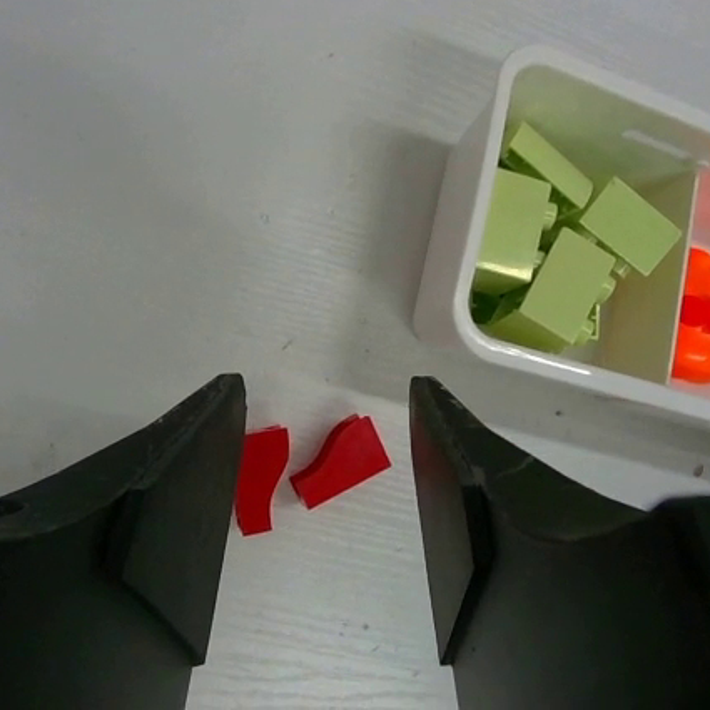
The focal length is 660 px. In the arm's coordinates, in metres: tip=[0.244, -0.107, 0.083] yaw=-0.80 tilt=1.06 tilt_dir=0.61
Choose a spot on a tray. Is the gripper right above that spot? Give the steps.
Tray: at (455, 251)
Spot straight below the gripper: (282, 398)
Gap right in the image ≈ 0.042 m
Gap up in the image ≈ 0.042 m
Image right, in the arm's axes = (cos(yaw), sin(yaw)) = (cos(-0.80), sin(-0.80)) = (0.697, -0.717)
Image up, in the arm's axes = (-sin(yaw), cos(yaw)) = (0.717, 0.697)
Move = gap right × image right + gap up × image up = 0.042 × (0.697, -0.717) + 0.042 × (0.717, 0.697) = (0.059, -0.001) m
Goal = tip + move = (0.244, -0.107) + (0.059, -0.001) = (0.303, -0.108) m
Length of the move = √(0.059² + (-0.001)²) = 0.059 m
Lined up (within 0.02 m)? 0.059 ≥ 0.02, so no
